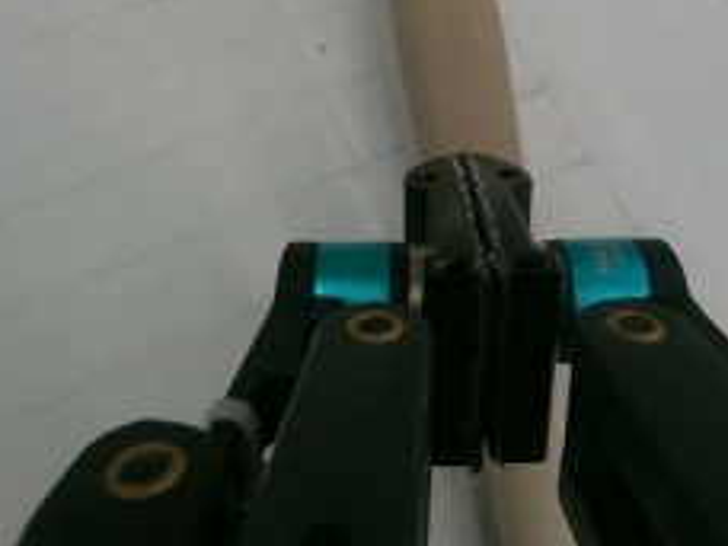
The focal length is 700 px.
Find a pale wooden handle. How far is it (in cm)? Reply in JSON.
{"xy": [442, 7], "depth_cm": 14.6}
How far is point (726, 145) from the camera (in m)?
0.158
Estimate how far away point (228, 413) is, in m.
0.068
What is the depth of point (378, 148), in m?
0.150
